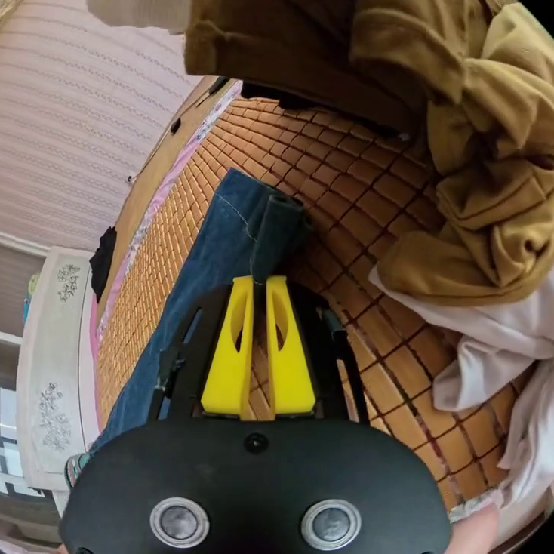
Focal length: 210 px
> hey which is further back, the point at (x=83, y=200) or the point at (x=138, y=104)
The point at (x=83, y=200), I'd say.
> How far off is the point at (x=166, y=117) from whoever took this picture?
Depth: 113.2 centimeters.
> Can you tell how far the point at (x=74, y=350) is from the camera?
That's 94.0 centimeters.
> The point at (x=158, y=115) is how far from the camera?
Looks like 109.4 centimeters.
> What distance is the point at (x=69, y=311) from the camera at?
About 105.3 centimeters.
